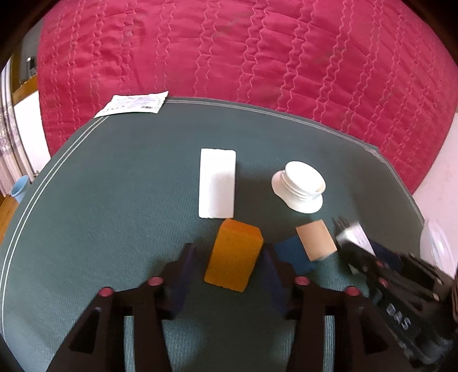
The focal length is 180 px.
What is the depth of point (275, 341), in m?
0.093
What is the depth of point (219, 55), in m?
0.289
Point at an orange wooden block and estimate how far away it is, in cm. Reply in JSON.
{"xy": [239, 242], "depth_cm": 10.9}
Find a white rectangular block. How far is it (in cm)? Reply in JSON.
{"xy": [217, 184], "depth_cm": 14.6}
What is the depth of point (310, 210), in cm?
17.7
